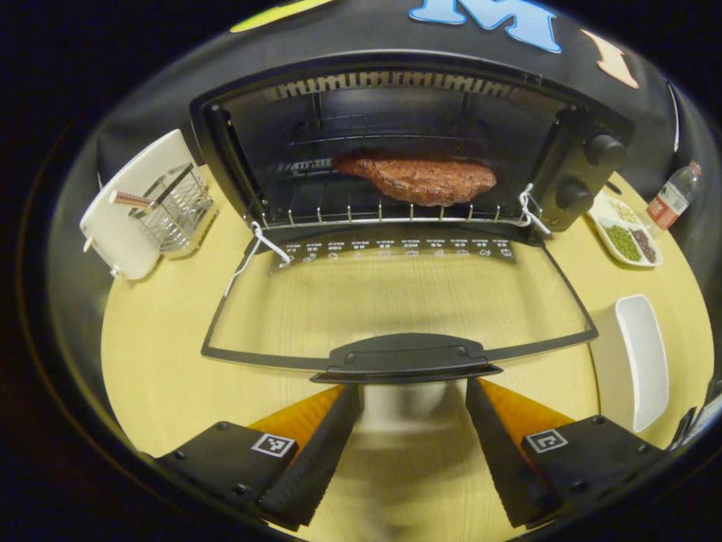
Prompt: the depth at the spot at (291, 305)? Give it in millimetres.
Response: About 205 millimetres

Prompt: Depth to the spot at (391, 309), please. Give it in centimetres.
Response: About 19.1 centimetres

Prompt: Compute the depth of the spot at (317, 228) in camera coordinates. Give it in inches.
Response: About 8.9 inches

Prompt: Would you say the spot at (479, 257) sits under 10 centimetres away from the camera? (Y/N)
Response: N

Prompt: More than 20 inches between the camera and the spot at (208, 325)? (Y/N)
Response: N

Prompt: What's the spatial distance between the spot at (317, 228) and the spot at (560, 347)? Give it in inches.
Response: About 9.3 inches

